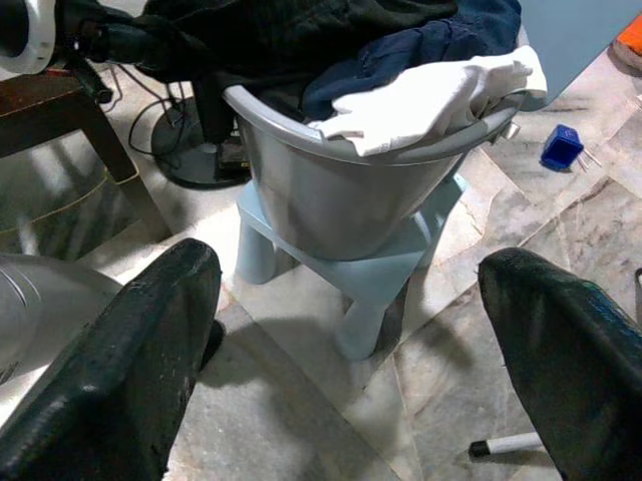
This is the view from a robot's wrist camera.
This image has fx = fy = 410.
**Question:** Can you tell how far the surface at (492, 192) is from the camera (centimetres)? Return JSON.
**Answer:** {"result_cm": 101.2}

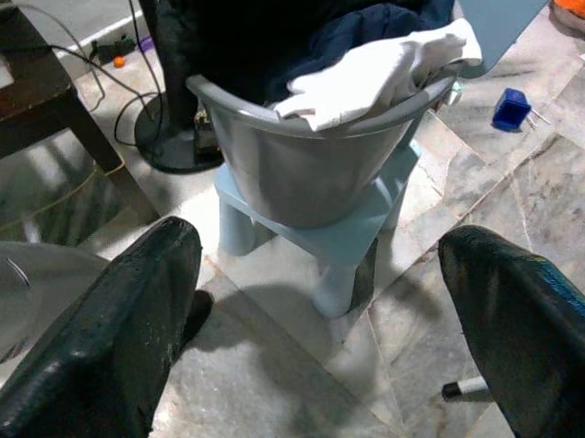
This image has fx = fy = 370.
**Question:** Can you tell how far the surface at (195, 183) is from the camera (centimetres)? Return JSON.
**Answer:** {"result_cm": 97.3}

